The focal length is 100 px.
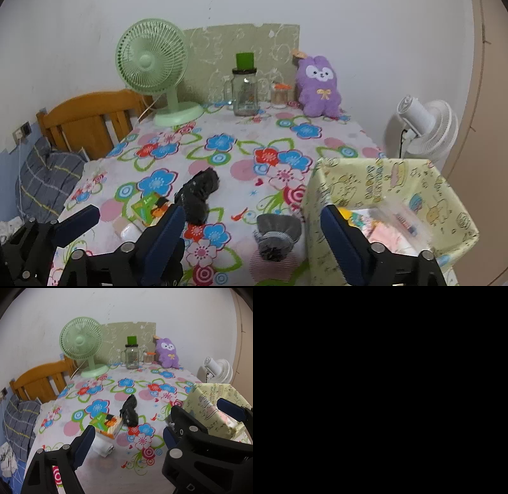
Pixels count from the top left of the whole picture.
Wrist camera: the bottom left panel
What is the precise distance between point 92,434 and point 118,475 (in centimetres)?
12.3

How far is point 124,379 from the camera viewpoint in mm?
471

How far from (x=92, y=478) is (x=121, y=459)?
77 mm

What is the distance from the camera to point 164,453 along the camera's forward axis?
0.175 m

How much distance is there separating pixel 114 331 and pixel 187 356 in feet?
1.916

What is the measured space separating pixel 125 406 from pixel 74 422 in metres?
0.167

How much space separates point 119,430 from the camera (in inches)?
9.39

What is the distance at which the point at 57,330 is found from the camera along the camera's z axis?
49.3cm

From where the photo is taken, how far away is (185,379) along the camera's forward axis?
446 millimetres

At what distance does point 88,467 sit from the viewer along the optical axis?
0.157 metres

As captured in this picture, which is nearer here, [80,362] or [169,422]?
[169,422]

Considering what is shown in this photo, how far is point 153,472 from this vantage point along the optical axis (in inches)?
5.64

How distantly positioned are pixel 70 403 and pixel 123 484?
327 millimetres

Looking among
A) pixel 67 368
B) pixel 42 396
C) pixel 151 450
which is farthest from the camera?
pixel 42 396

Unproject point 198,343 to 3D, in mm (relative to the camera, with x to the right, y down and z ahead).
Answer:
(584, -409, 622)

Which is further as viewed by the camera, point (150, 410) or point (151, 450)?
point (150, 410)

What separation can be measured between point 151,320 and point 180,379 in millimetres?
436

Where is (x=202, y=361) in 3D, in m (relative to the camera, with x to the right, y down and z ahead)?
(0.694, -0.288, 0.707)

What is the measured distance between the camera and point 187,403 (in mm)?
237

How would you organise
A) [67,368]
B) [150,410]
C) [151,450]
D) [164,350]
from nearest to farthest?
[151,450] < [150,410] < [164,350] < [67,368]

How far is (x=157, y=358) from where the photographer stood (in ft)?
2.146

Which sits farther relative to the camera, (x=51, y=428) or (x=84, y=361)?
(x=84, y=361)

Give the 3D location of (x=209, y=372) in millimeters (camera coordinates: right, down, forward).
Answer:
(663, -172, 608)
